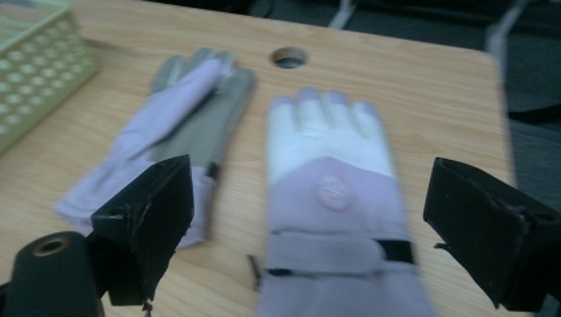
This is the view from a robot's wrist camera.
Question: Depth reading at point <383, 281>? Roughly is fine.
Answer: 18 cm

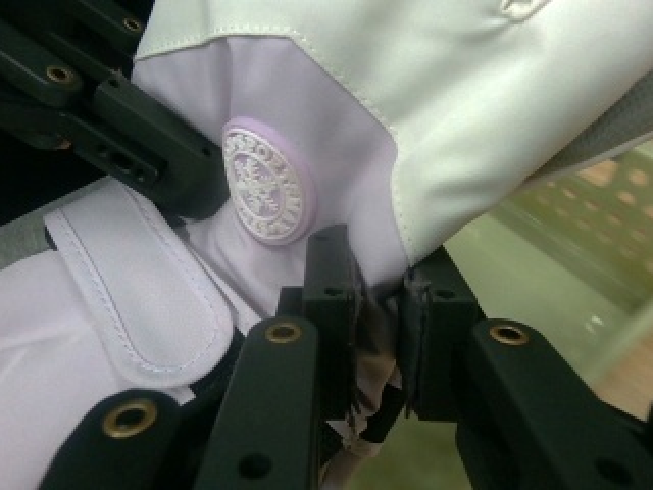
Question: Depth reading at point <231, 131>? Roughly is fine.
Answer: 9 cm

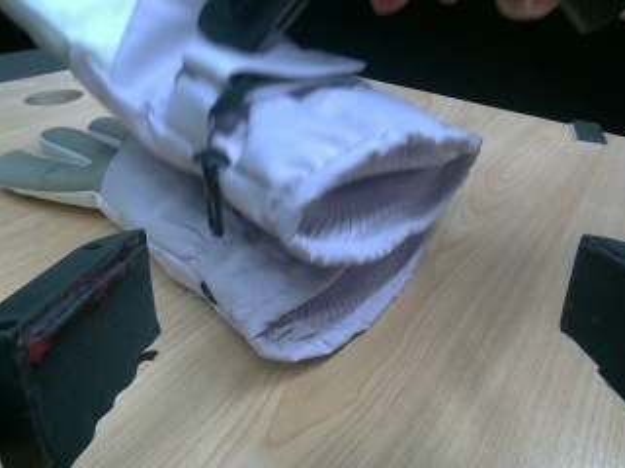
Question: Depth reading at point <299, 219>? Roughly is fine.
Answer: 12 cm

